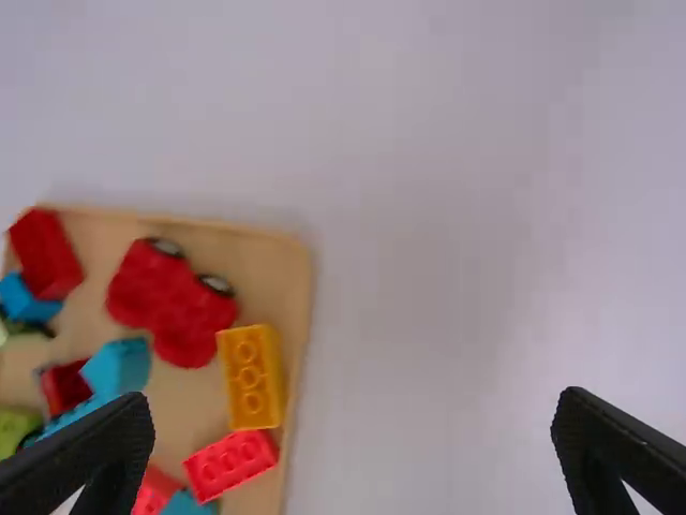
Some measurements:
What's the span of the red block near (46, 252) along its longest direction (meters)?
0.072 metres
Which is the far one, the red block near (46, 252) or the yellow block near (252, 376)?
the red block
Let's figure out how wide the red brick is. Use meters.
0.032 metres
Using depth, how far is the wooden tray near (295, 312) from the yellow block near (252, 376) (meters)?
0.049 metres
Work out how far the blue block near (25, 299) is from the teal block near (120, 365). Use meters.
0.103 metres
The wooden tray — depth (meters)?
0.281 metres
